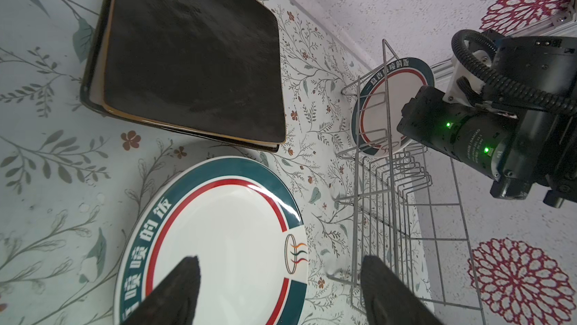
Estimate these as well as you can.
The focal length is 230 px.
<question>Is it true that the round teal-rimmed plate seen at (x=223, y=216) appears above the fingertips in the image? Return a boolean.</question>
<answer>True</answer>
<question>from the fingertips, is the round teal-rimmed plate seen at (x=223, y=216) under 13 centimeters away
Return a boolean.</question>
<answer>False</answer>
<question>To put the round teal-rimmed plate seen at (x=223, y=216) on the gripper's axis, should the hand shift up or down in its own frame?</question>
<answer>Down</answer>
